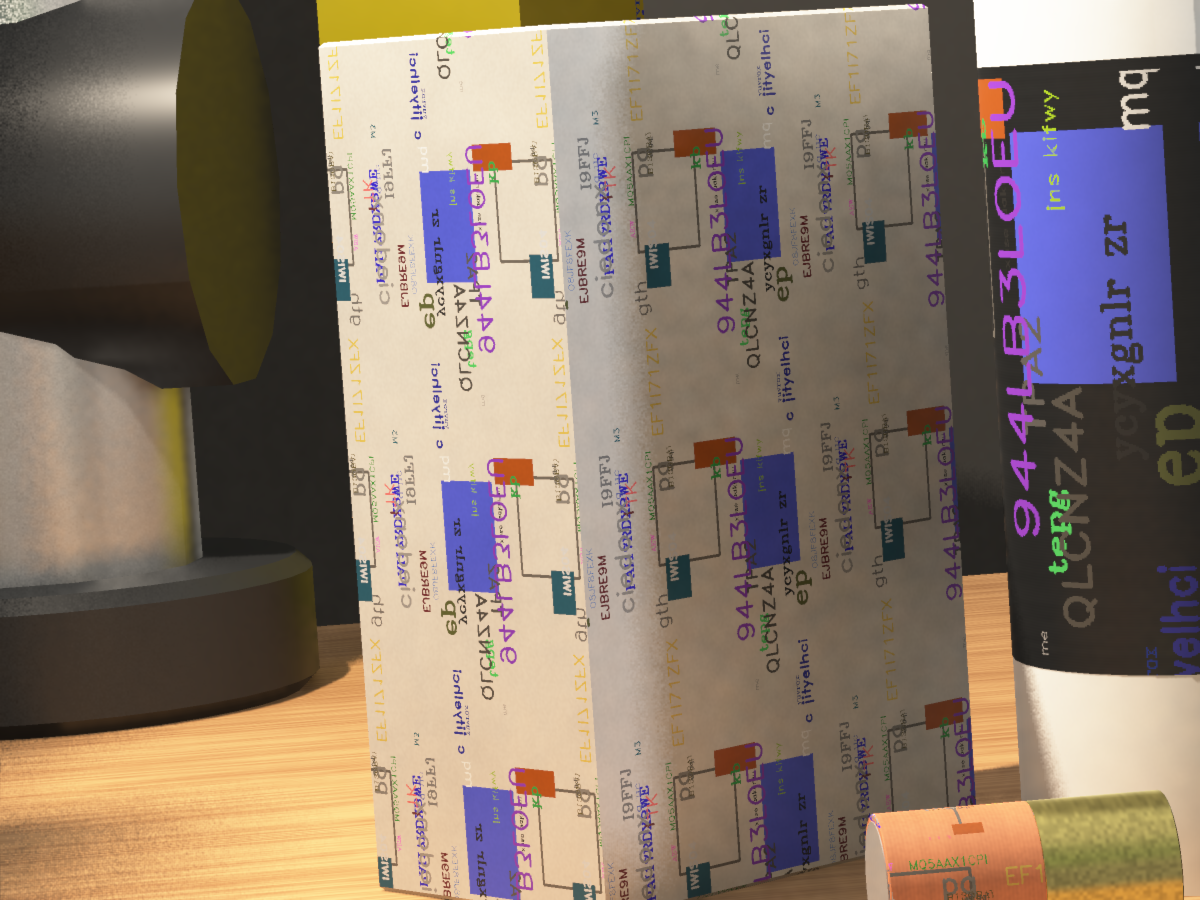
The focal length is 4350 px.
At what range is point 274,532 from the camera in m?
1.54

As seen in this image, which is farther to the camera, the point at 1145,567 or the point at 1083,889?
the point at 1145,567

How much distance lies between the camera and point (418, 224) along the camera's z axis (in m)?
0.81

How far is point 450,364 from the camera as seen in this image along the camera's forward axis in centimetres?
80.6

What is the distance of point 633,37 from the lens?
0.79 m

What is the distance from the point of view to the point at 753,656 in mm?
815

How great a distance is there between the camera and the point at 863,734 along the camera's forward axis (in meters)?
0.84

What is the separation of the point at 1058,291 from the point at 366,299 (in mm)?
133

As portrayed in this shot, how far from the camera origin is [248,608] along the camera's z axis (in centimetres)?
109.5

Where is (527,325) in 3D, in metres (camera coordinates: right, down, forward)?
(-0.013, -0.023, 0.789)

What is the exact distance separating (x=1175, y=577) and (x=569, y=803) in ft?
0.39

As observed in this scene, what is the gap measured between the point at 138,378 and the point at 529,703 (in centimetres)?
32.9

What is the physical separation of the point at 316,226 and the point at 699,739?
0.74 meters

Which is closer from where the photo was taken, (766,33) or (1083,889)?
(1083,889)

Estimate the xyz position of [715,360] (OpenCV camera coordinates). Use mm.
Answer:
(21, -17, 807)

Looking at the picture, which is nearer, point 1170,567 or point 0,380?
point 1170,567

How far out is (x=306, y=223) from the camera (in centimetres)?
152.9
